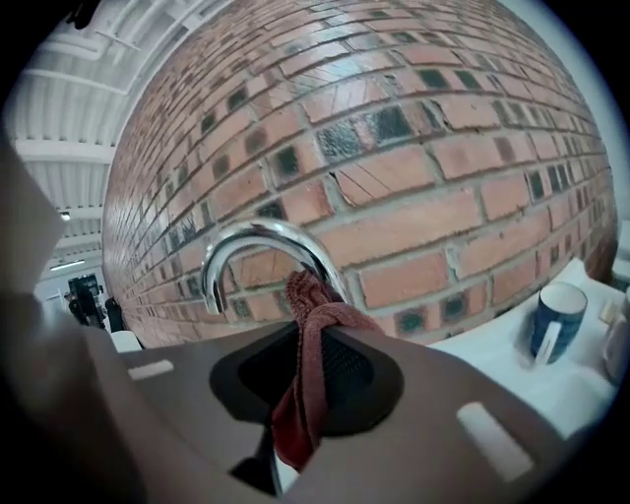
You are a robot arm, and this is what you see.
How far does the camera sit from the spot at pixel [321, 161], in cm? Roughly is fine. 17 cm from the camera.
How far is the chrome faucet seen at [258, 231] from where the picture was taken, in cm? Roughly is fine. 11 cm from the camera.
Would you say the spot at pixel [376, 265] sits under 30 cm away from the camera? Yes
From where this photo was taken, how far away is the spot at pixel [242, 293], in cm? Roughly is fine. Its depth is about 23 cm.
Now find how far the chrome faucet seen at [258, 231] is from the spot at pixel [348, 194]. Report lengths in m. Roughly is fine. Best guess: 0.11 m.
